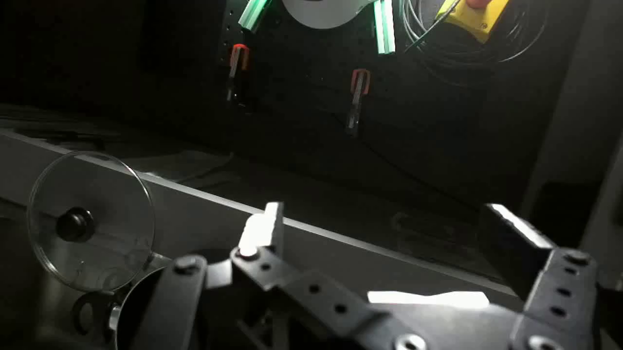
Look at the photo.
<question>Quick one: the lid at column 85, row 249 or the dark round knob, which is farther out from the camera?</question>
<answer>the lid</answer>
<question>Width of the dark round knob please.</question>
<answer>0.055m</answer>
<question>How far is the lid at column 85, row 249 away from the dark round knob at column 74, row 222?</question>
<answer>0.113m</answer>
